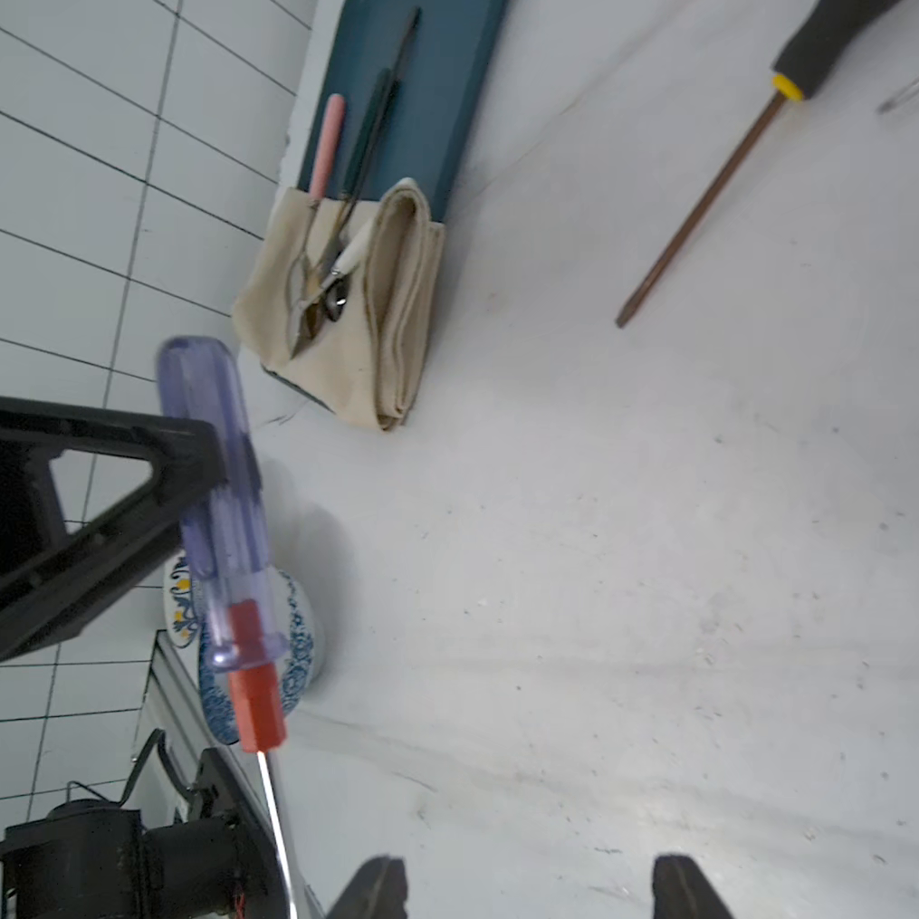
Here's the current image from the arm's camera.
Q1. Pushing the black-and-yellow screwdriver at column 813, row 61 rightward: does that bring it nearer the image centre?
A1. no

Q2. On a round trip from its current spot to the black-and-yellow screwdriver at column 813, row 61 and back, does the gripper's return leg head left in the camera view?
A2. yes

